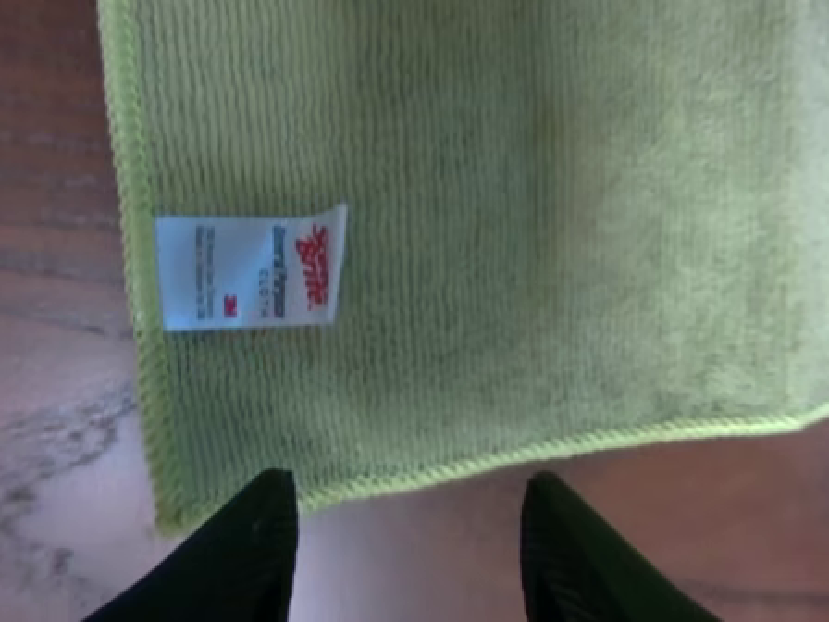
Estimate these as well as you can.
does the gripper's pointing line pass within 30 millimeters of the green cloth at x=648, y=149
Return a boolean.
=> False
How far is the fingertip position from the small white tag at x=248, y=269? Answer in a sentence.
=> From the end effector fingertips to the small white tag at x=248, y=269 it is 2 inches.
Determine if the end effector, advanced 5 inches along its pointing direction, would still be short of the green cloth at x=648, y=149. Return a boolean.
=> False
